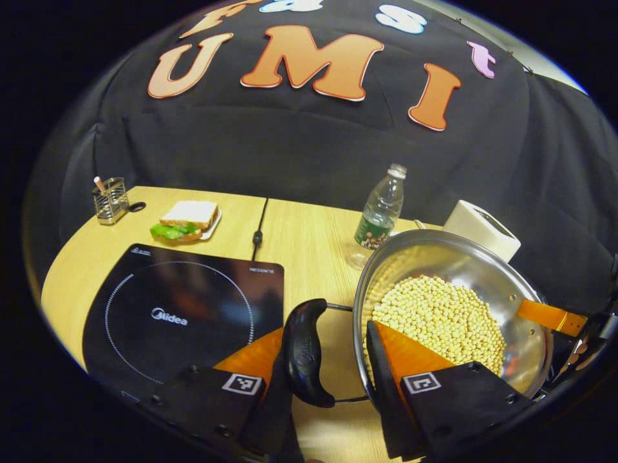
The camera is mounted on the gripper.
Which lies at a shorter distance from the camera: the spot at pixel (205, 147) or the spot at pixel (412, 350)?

The spot at pixel (412, 350)

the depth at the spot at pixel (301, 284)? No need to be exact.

33 centimetres

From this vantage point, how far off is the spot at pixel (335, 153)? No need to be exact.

60 centimetres

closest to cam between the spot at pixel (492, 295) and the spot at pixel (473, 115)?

The spot at pixel (492, 295)

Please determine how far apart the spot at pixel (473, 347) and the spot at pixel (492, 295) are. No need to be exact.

10 centimetres

